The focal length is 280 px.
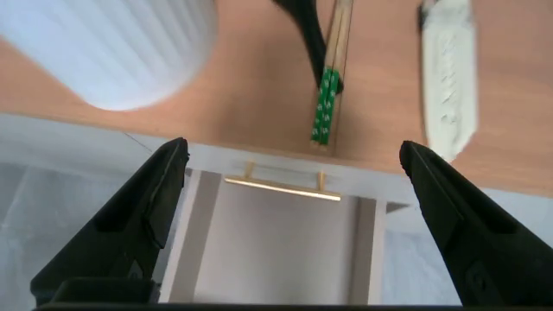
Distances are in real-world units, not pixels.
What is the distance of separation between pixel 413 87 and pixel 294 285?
482mm

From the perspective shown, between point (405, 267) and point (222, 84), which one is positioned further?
point (405, 267)

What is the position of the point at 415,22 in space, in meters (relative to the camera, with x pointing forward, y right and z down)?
(0.254, 0.128, -0.119)

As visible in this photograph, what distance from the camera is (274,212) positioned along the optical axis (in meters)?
0.616

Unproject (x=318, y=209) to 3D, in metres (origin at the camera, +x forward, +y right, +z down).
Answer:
(0.608, 0.094, 0.119)

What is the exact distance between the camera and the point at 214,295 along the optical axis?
588mm

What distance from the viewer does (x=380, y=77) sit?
0.237 metres

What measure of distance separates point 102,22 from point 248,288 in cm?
55.2

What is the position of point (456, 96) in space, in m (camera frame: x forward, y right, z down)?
(0.218, 0.142, -0.045)

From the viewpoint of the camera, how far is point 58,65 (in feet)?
0.588

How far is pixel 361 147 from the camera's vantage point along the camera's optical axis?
220 mm

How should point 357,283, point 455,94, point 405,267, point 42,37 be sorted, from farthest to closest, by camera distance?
point 405,267 > point 357,283 > point 455,94 > point 42,37

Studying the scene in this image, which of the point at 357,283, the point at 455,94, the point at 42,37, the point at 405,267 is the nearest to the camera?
the point at 42,37

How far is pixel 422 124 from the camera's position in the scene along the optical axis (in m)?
0.221

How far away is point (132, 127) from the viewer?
236mm

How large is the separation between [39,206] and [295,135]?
1.229 metres

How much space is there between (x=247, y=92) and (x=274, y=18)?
3.22 inches

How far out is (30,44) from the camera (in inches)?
6.31

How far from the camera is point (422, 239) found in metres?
0.893

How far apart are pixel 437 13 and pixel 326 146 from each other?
0.153m

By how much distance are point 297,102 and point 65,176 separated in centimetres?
116.4

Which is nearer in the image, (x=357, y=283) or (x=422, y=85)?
(x=422, y=85)

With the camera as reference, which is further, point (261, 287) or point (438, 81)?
point (261, 287)
